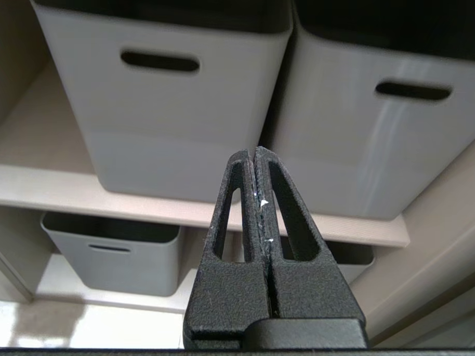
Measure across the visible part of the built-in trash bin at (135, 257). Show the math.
Real span ~ 23.6 cm
Endpoints: (58, 248), (179, 262)
Span in the image = sqrt((179 - 58)**2 + (262 - 248)**2) = 122 px
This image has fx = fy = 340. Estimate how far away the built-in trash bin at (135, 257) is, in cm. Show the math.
Distance from the camera = focal length * real span / span in the image = 340 * 23.6 / 122 = 65.8 cm
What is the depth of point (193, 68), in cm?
34.7
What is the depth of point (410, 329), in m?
0.553
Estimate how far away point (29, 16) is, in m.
0.657
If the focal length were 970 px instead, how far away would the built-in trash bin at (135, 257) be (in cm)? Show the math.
Distance from the camera = focal length * real span / span in the image = 970 * 23.6 / 122 = 187.6 cm
